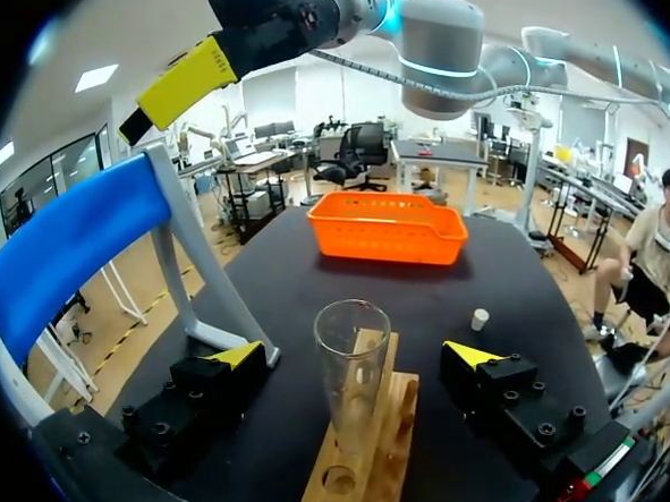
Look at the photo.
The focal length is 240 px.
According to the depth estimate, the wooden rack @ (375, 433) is 0.13 meters from the camera.
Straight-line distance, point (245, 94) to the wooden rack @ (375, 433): 6.73 meters.
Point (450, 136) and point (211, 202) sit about 4.75 meters from each other.
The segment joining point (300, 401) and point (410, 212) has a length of 0.43 meters.
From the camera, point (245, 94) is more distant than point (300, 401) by 4.66 meters.
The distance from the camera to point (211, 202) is 3.58 meters.
